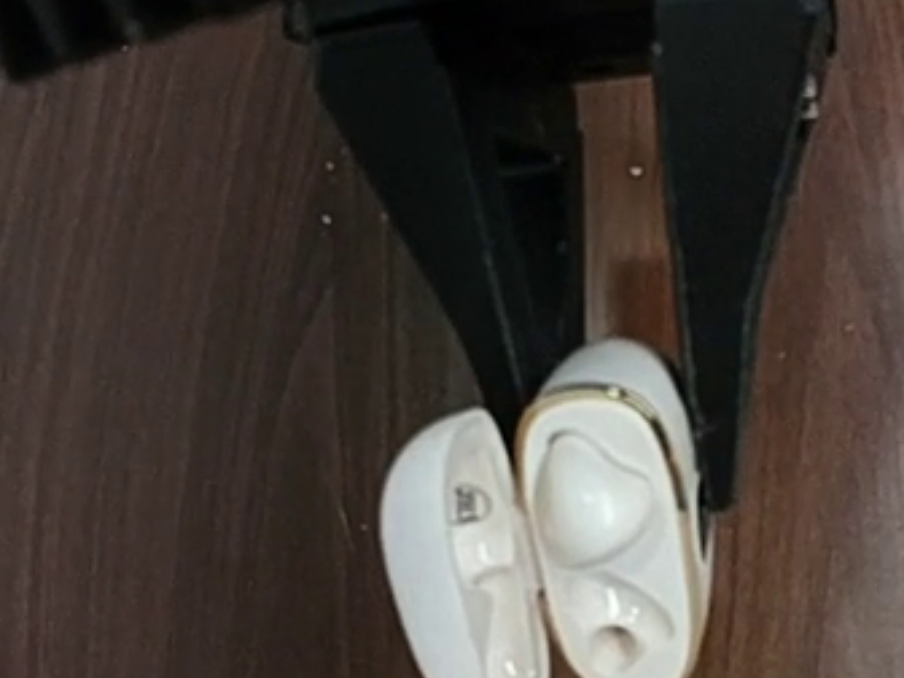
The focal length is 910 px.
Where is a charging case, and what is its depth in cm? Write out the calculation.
Position in the image: (582, 525)
Edge pixels: (399, 611), (699, 491)
Size in the image = sqrt((699 - 399)^2 + (611 - 491)^2) = 323 px
True size: about 4.4 cm
Depth = focal length * true size / size in the image = 910 * 4.4 / 323 = 12.4 cm
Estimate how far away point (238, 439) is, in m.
0.324
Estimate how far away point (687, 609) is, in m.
0.124
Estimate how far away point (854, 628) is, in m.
0.264
